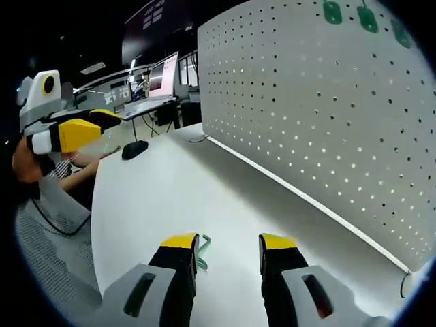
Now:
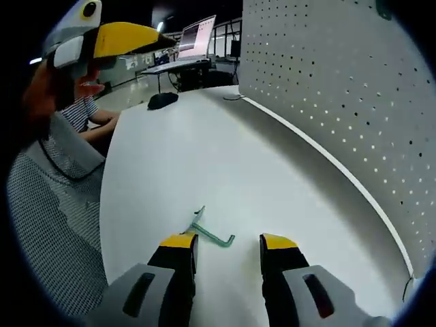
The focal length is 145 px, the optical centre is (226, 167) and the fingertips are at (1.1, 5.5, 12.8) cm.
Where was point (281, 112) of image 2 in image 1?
[244, 150]
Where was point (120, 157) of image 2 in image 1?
[103, 205]
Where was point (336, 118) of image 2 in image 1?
[291, 151]
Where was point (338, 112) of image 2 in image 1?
[292, 144]
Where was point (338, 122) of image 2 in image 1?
[294, 154]
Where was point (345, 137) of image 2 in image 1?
[302, 168]
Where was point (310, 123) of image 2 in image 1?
[268, 159]
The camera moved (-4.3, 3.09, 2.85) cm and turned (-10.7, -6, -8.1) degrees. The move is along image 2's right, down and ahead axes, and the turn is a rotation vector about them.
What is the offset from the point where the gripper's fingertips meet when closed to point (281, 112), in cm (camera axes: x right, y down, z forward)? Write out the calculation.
Match in image 1: (244, 150)
Lens distortion: too large to triangulate
Depth ≈ 29.2 cm
Right of the camera ≈ 12.5 cm
Down from the camera ≈ -12.4 cm
Offset = (right, down, depth) − fingertips = (12.5, -12.4, 29.2) − (1.1, 5.5, 12.8) = (11.4, -17.9, 16.4) cm
Would closing now pinch that exact spot? no
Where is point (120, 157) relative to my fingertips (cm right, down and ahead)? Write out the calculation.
Match in image 1: (103, 205)
Lens distortion: too large to triangulate
Depth ≈ 21.0 cm
Right of the camera ≈ -19.3 cm
Down from the camera ≈ -1.9 cm
Offset = (right, down, depth) − fingertips = (-19.3, -1.9, 21.0) − (1.1, 5.5, 12.8) = (-20.4, -7.4, 8.2) cm
Would closing now pinch that exact spot? no
